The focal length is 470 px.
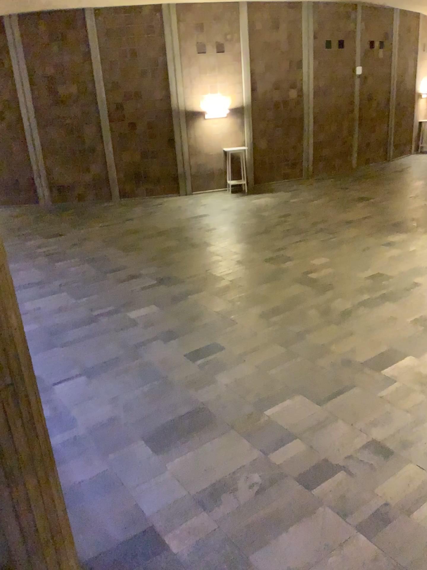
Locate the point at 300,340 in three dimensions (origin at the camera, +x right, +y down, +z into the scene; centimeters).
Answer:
(88, 62, 477)

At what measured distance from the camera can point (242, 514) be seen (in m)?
2.83

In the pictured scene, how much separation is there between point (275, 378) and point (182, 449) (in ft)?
3.75

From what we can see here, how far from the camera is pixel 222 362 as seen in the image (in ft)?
14.7

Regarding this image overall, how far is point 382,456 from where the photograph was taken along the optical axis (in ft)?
10.5

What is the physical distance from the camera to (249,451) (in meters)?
3.34

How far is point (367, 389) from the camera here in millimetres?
3930

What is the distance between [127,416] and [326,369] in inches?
71.0

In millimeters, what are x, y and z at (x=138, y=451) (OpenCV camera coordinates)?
(-539, 1250, 3416)

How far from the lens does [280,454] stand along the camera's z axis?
3.29 m

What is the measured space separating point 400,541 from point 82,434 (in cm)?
230

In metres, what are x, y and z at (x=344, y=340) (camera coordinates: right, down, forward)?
(1.32, 0.62, 4.72)

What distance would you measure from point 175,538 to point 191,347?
2.22m

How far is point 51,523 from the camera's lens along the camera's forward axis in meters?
2.12

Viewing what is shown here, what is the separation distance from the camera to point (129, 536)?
2707 millimetres

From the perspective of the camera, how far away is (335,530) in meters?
2.67

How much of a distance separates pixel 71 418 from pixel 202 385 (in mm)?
1127
